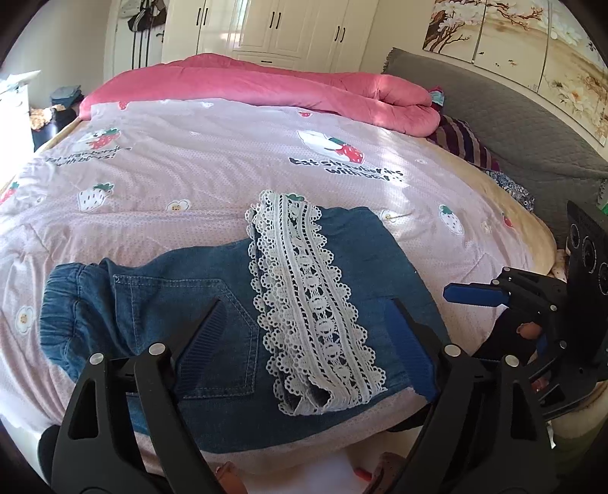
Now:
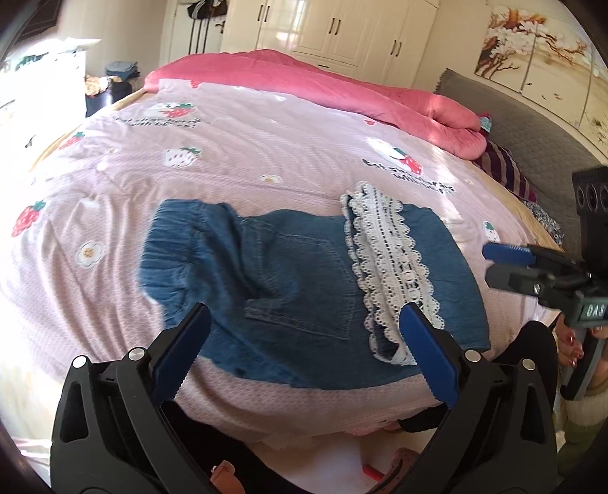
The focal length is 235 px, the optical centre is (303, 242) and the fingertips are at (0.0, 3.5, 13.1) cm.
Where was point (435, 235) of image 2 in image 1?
[368, 241]
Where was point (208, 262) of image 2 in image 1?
[85, 335]
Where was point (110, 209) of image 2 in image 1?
[33, 271]
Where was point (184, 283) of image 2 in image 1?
[67, 359]
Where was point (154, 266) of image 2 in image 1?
[48, 342]
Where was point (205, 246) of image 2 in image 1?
[81, 318]
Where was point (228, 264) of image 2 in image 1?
[104, 335]
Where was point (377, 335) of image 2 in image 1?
[282, 384]
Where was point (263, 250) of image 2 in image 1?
[138, 312]
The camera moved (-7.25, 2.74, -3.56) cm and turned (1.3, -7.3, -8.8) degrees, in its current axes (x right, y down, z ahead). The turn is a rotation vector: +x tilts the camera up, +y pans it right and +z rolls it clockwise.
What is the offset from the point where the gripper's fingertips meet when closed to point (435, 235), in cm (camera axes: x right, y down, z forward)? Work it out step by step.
Match in image 1: (368, 241)
Lens distortion: too large to triangulate
Depth by eye ≈ 27.7 cm
Right of the camera ≈ 17.6 cm
Down from the camera ≈ -0.9 cm
From the fingertips = (right, down, depth) − fingertips = (17.6, -0.9, 27.7) − (0.0, 3.5, 13.1) = (17.6, -4.4, 14.6) cm
If I closed now, would that point be between the fingertips? no
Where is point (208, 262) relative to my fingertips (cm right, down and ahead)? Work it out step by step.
Match in image 1: (85, 335)
Lens distortion: too large to triangulate
Depth by eye ≈ 14.1 cm
Right of the camera ≈ -6.1 cm
Down from the camera ≈ 1.3 cm
From the fingertips = (right, down, depth) − fingertips = (-6.1, 1.3, 14.1) − (0.0, 3.5, 13.1) = (-6.1, -2.2, 1.0) cm
If I closed now, would that point be between the fingertips? no
